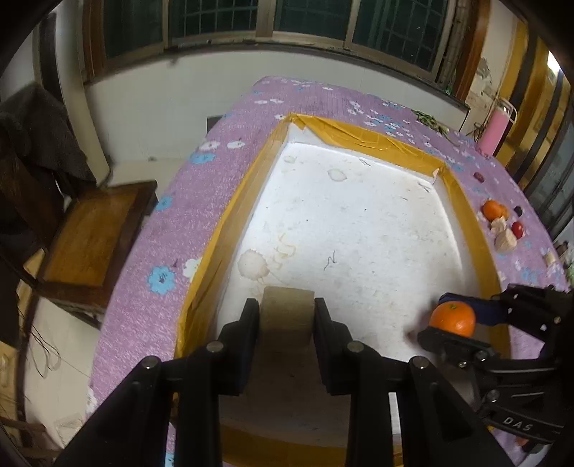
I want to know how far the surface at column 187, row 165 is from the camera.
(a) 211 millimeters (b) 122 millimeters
a
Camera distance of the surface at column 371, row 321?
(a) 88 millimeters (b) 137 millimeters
b
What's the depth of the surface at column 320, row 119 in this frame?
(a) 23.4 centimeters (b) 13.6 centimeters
a
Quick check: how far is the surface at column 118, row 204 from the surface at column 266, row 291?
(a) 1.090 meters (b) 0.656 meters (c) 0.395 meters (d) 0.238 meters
b
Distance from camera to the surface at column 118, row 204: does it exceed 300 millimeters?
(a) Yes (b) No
a
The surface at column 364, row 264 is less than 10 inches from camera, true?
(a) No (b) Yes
b
